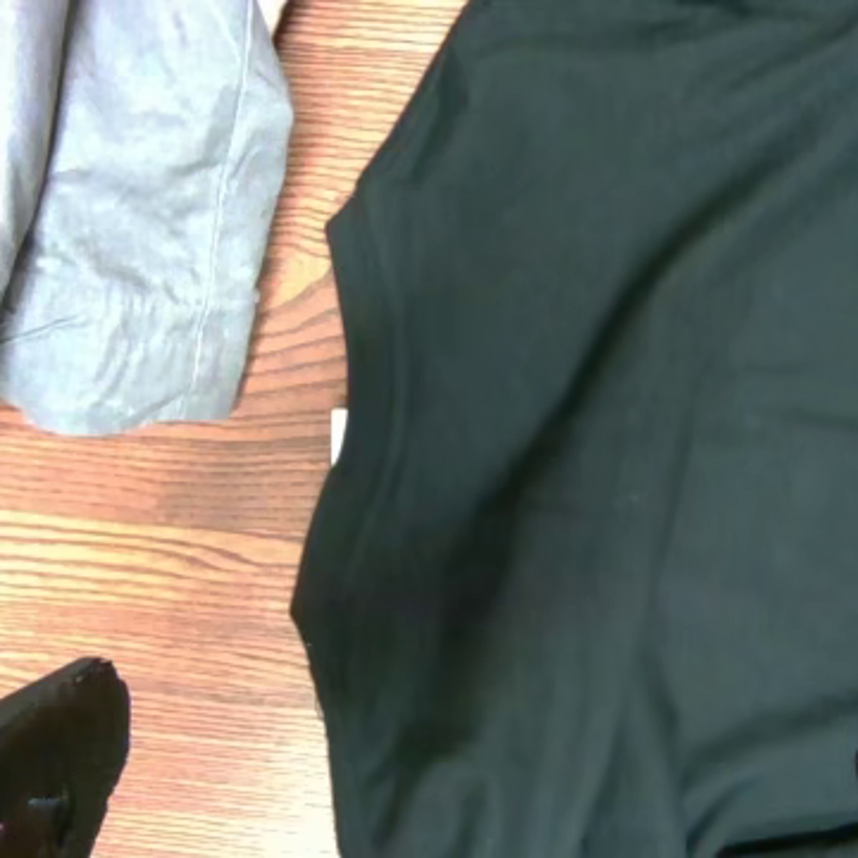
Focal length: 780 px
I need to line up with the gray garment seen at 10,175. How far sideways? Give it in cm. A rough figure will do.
left: 14 centimeters
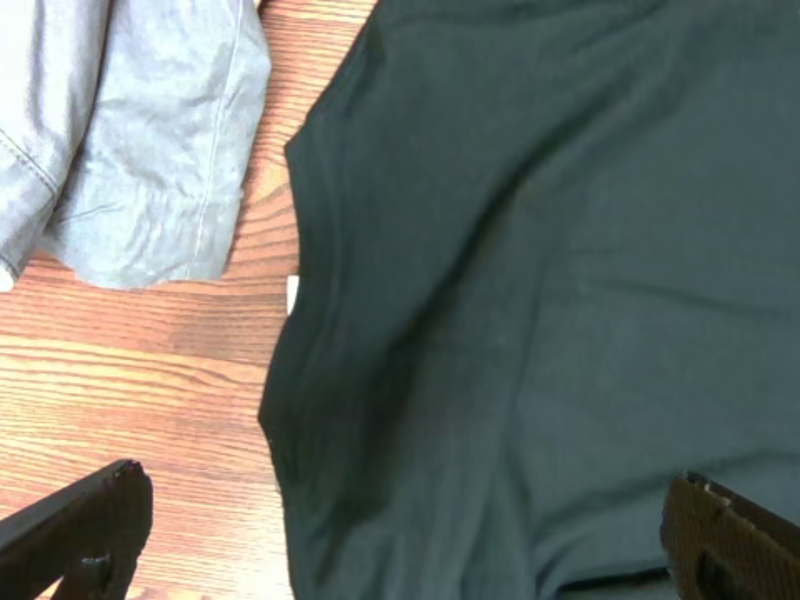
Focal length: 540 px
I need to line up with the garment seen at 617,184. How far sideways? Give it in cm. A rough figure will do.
right: 13 centimeters
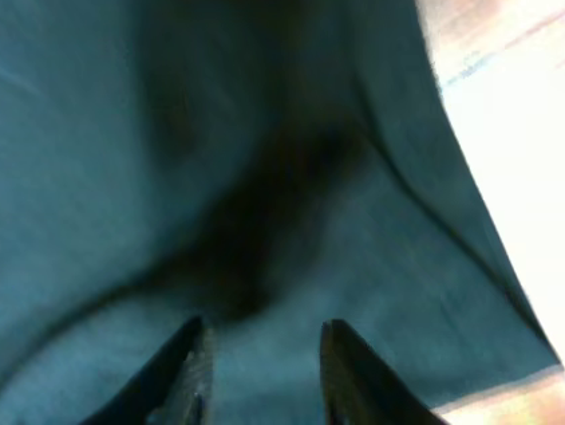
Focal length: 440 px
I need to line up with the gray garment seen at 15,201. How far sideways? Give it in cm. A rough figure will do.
left: 7 centimeters
